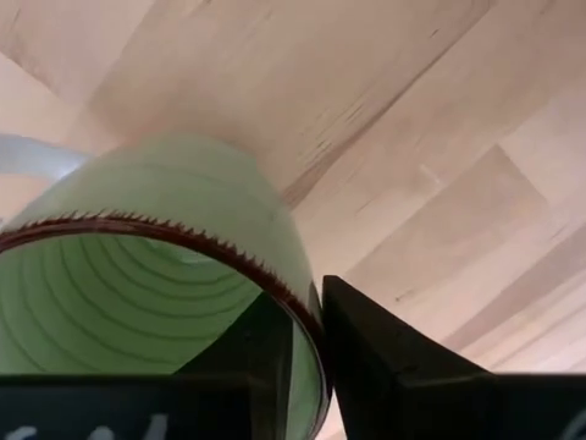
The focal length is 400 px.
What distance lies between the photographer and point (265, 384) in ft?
0.17

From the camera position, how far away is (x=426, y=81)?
16.1cm

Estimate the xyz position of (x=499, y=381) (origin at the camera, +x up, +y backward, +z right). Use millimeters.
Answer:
(-15, -37, 19)

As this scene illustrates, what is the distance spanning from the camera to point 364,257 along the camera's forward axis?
0.655 feet

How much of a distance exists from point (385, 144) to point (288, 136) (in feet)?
0.14

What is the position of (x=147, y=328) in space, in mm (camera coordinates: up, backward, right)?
(-36, -128, -49)

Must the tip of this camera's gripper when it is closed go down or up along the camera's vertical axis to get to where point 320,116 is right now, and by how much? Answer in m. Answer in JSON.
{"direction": "up", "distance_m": 0.062}

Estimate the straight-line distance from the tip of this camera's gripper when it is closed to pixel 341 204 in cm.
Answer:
8.2

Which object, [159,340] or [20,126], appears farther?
[20,126]

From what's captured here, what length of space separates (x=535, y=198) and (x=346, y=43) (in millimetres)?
115

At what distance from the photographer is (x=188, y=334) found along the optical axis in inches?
5.16

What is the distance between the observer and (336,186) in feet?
0.59

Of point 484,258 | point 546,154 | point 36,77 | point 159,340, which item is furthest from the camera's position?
point 484,258

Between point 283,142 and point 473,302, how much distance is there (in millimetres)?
136

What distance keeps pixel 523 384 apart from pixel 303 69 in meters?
0.14

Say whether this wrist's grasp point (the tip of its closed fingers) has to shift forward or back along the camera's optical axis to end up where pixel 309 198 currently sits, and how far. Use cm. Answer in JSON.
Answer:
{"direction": "forward", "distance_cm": 7.3}

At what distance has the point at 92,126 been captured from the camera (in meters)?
0.16

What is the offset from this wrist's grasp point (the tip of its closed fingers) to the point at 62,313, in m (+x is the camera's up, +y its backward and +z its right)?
(-0.008, -0.005, -0.074)

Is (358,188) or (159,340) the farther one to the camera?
(358,188)

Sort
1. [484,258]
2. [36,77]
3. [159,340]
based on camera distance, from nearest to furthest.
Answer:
1. [159,340]
2. [36,77]
3. [484,258]

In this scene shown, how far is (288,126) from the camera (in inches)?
6.52

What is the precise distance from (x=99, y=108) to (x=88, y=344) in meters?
0.09

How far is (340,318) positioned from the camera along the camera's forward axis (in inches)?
3.35

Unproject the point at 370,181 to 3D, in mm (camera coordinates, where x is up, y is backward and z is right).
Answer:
(17, -180, 35)

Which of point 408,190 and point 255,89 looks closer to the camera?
point 255,89

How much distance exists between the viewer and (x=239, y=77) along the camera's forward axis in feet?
0.51

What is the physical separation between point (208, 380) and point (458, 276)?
198 millimetres
